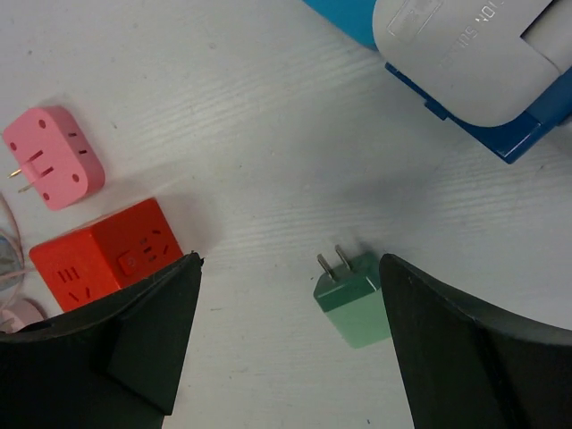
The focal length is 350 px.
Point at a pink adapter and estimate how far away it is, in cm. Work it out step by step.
Pixel: (54, 156)
Edges: (23, 114), (74, 202)
Size in the image = √((74 - 23)² + (202 - 114)²) = 102 px
Physical size ≈ 6.5 cm
Depth = focal length × physical size / size in the image = 350 × 6.5 / 102 = 22.3 cm
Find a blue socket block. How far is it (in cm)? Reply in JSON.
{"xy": [527, 121], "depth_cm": 10.9}
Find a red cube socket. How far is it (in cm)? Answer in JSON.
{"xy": [98, 250], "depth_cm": 19.5}
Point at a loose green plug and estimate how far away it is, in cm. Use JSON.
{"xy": [357, 299], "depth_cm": 19.6}
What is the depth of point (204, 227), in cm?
24.0
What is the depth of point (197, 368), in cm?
29.5
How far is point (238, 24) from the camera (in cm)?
18.7
